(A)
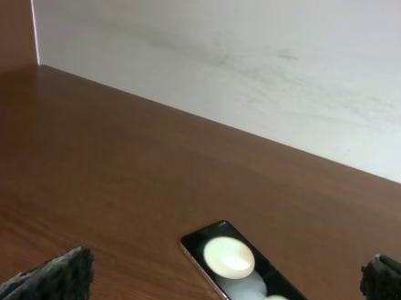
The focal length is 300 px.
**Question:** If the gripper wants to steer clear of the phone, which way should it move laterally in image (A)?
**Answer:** left

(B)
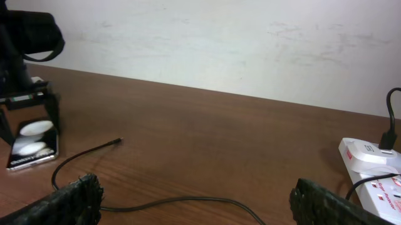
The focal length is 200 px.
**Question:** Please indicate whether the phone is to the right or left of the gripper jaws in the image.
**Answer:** left

